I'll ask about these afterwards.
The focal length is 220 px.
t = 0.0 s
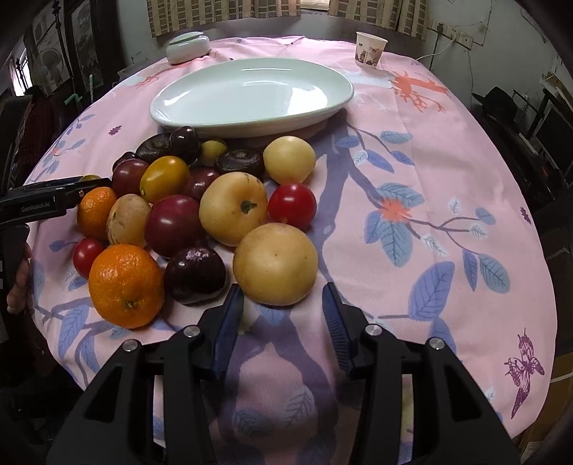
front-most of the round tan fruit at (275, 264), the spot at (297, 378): the spot at (297, 378)
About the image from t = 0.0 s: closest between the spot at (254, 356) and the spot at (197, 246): the spot at (254, 356)
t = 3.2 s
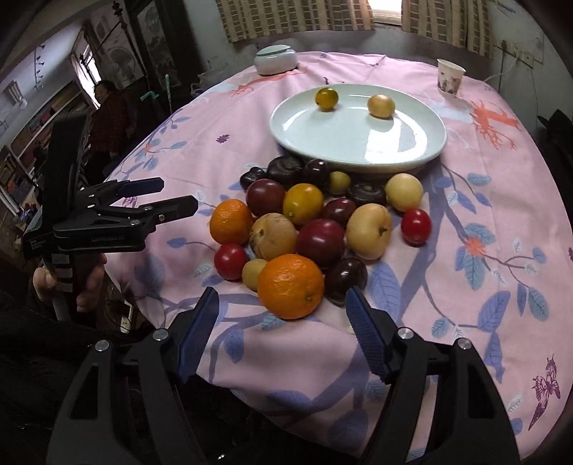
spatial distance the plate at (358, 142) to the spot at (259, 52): 53.3 centimetres
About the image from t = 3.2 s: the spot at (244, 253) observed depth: 18.5 centimetres
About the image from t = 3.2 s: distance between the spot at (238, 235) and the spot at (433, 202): 20.4 centimetres
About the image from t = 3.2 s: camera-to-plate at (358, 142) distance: 26.2 centimetres
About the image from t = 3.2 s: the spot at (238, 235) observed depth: 19.2 centimetres
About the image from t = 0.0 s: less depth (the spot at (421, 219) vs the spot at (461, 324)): the spot at (461, 324)
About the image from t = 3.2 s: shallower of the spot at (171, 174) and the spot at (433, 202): the spot at (433, 202)
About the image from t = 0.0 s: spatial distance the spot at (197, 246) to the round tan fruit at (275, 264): 4.7 centimetres
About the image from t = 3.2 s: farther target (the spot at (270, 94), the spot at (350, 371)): the spot at (270, 94)
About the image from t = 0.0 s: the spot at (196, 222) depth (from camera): 12.3 centimetres
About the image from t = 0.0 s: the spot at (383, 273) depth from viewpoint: 12.6 centimetres
